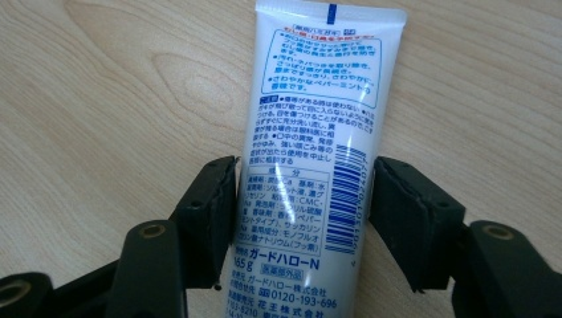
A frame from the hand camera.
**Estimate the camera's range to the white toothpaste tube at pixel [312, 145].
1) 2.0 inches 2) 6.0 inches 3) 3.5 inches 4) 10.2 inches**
3)

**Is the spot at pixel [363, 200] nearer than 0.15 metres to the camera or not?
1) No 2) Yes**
2)

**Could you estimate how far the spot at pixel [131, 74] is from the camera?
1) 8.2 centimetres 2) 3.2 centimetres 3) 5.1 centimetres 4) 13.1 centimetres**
4)

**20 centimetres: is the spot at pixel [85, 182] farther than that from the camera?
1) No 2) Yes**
1)

